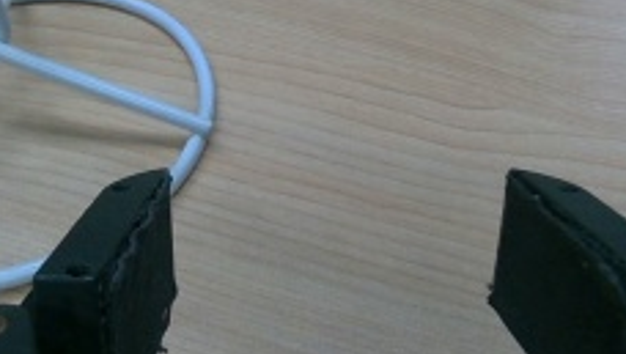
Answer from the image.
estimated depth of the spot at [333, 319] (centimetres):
15.3
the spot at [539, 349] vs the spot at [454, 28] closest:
spot at [539, 349]
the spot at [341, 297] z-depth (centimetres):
15.7
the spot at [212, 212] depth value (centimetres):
17.2
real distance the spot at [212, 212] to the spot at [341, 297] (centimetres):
4.5
